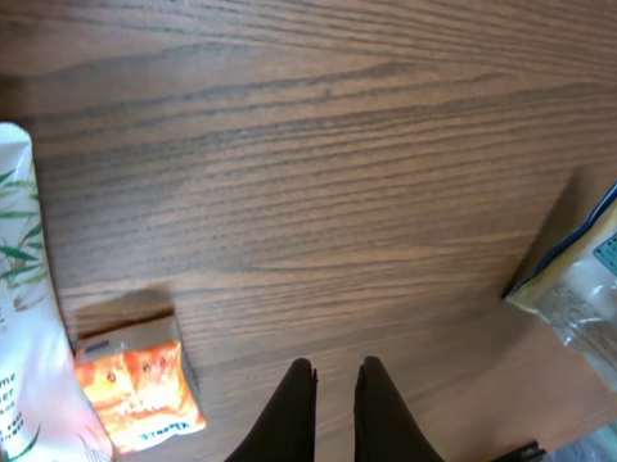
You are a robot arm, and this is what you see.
Which of point (271, 55) or point (585, 244) is the shorter distance from the camera?

It's point (271, 55).

What's the camera's distance to point (230, 297), in centimetres?

I'd say 25.4cm.

Point (55, 116) is how far from the camera, in centimetres?

Roughly 17.6cm.

